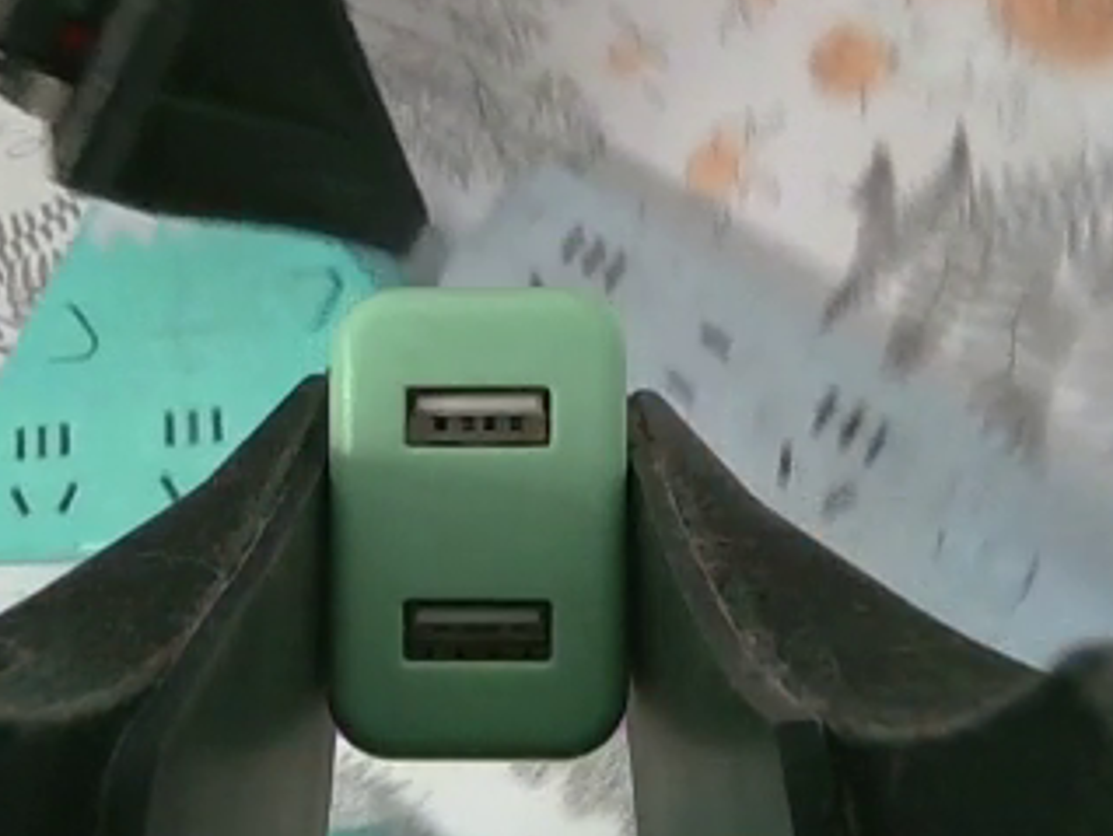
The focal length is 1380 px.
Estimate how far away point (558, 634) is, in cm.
8.0
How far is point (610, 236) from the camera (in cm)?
32.0
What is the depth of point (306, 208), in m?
0.297
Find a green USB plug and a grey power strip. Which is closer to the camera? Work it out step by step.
Green USB plug: at (474, 400), depth: about 11.7 cm
Grey power strip: at (855, 452), depth: about 28.6 cm
Comparison: 11.7 < 28.6
Answer: green USB plug
